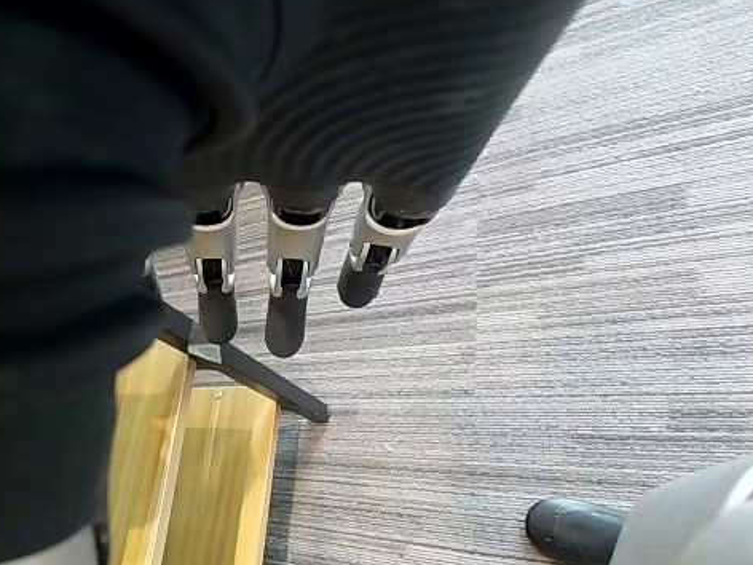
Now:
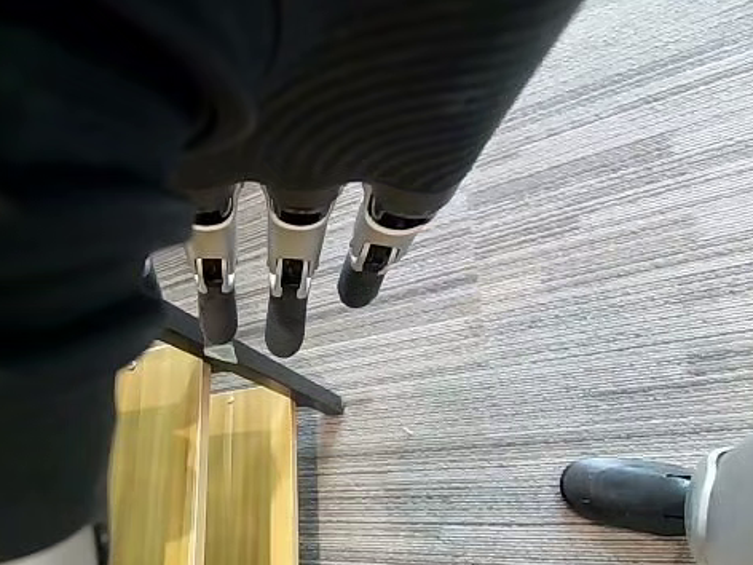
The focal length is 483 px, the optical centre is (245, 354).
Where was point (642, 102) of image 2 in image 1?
[663, 150]
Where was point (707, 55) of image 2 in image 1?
[735, 109]
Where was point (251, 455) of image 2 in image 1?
[230, 452]
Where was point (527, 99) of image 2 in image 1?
[549, 132]
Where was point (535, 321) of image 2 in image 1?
[526, 356]
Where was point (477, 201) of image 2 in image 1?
[487, 229]
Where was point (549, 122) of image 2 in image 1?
[569, 158]
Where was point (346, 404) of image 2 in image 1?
[332, 414]
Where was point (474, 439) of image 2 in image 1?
[450, 464]
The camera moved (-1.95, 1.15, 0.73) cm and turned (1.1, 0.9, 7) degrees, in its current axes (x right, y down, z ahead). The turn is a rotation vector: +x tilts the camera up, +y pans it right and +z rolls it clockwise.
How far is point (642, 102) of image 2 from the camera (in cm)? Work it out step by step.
Same point in image 1: (663, 150)
Lens distortion: small
With the camera's turn undone = (663, 150) rotated by (-1.1, -0.9, -7) degrees = (620, 116)
Shift in x = 620 - 642 = -22 px
Pixels from centre = 620 - 245 = 375 px
Depth = (focal length * move right - pixels from centre * move ahead) / shift = (483 * (-1.95) - 375 * 0.73) / (-22) = (-941.85 - 273.75) / (-22) = -1215.6 / (-22) = 55.3 cm
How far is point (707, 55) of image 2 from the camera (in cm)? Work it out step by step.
Same point in image 1: (735, 109)
Lens distortion: too large to triangulate
Estimated depth ≈ 53.1 cm
